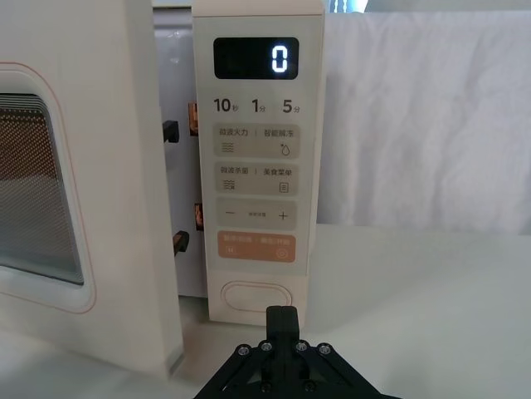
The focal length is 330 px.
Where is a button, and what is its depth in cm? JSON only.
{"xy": [242, 295], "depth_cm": 26.9}
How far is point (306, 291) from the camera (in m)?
0.260
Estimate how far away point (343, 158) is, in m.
0.552
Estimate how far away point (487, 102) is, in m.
0.489
